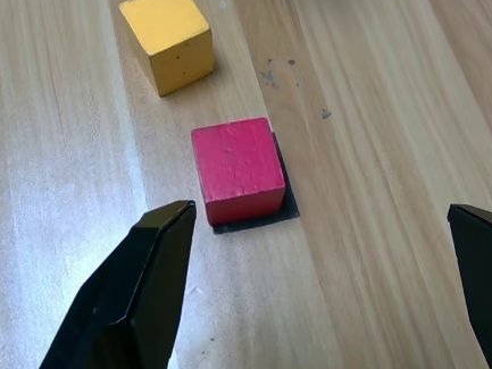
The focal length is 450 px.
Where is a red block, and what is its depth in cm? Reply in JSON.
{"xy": [238, 168], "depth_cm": 21.8}
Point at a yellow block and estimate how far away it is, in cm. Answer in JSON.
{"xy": [167, 35], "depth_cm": 24.1}
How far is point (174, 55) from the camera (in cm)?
24.6
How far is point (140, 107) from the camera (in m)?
0.266
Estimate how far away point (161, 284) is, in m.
0.096
